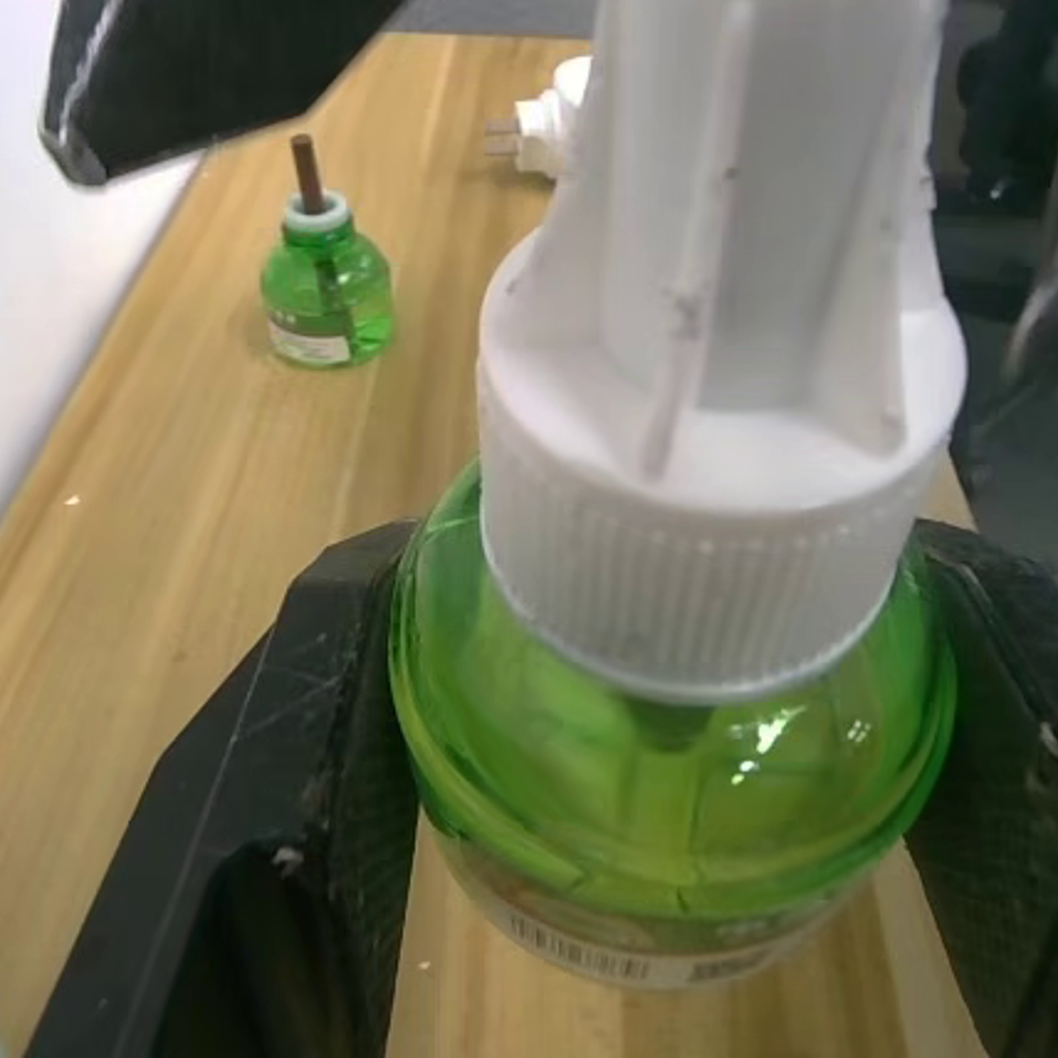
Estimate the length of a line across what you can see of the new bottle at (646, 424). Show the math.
Physical span ≈ 2.7 cm
Edges: (480, 419), (945, 433)
Apparent span = √((945 − 480)² + (433 − 419)²) = 465 px
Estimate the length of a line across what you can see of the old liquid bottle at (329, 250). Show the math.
Physical span ≈ 3.4 cm
Edges: (273, 250), (379, 250)
Apparent span = 379 − 273 = 106 px
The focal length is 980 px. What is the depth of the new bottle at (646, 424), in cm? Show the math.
Distance from the camera = focal length × physical span ÷ apparent span = 980 × 2.7 ÷ 465 = 5.7 cm
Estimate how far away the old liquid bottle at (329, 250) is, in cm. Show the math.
Distance from the camera = focal length × physical span ÷ apparent span = 980 × 3.4 ÷ 106 = 31.4 cm
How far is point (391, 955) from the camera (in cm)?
6.8
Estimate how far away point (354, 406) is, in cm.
31.9
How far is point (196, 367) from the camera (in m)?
0.33
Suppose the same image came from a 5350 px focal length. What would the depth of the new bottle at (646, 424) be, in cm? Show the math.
Distance from the camera = focal length × physical span ÷ apparent span = 5350 × 2.7 ÷ 465 = 31.1 cm
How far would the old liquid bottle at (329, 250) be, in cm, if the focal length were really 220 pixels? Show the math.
Distance from the camera = focal length × physical span ÷ apparent span = 220 × 3.4 ÷ 106 = 7.1 cm
